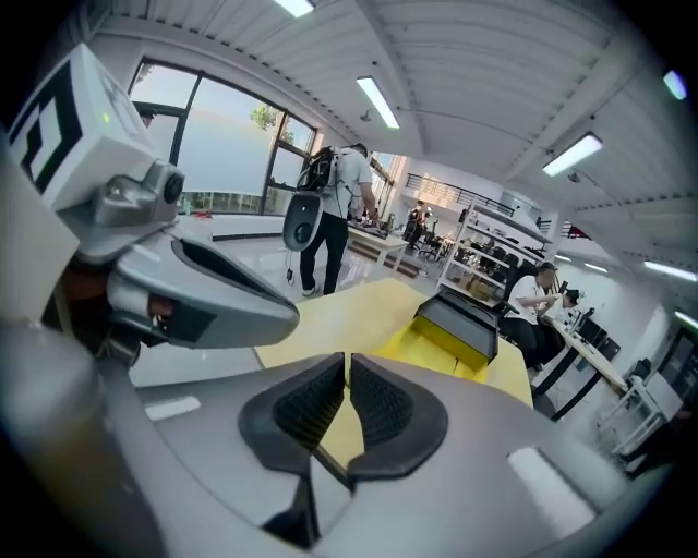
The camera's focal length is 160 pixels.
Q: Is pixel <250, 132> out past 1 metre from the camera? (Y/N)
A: Y
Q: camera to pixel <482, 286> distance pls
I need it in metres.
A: 4.43 metres
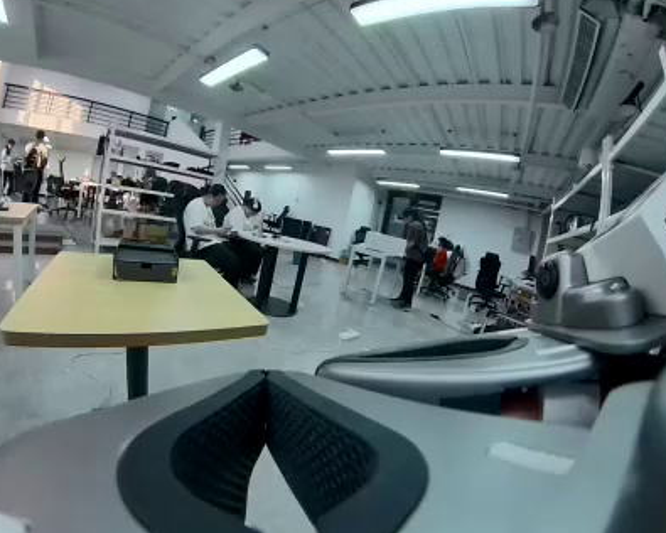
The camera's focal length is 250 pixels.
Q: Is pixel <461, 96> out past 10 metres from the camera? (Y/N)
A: N
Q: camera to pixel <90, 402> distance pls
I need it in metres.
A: 1.29 metres
